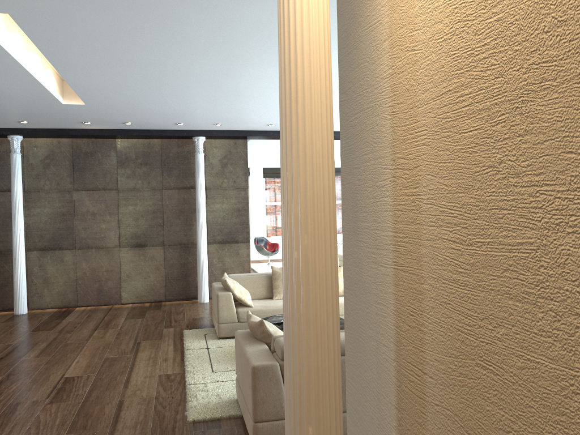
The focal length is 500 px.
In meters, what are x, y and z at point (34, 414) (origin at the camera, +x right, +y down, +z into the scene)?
(-2.03, 1.57, 4.00)

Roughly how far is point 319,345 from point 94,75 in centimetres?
457

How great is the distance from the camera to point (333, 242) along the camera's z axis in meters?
1.48

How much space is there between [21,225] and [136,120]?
2639 millimetres

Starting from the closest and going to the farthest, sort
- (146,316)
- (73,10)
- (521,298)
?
(521,298)
(73,10)
(146,316)

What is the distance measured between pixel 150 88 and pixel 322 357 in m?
4.91

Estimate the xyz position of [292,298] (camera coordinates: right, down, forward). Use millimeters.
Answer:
(7, 236, 1471)

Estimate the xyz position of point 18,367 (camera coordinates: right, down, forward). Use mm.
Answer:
(-2837, 1571, 5247)

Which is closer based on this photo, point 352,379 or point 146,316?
point 352,379

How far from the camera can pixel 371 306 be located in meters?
1.77

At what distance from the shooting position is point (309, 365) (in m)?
1.45

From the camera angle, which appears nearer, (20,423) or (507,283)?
(507,283)

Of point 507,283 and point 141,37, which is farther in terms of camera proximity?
point 141,37

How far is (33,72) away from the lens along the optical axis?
5.08 metres

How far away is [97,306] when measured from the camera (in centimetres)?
867

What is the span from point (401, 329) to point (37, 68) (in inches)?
200

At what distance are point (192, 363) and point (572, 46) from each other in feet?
16.2

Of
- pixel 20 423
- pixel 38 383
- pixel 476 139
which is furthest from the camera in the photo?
pixel 38 383

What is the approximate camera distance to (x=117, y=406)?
411cm

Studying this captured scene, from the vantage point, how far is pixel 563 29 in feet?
2.84

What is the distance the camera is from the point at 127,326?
7.06 meters

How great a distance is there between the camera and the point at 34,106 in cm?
646

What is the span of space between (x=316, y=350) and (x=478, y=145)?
0.72m
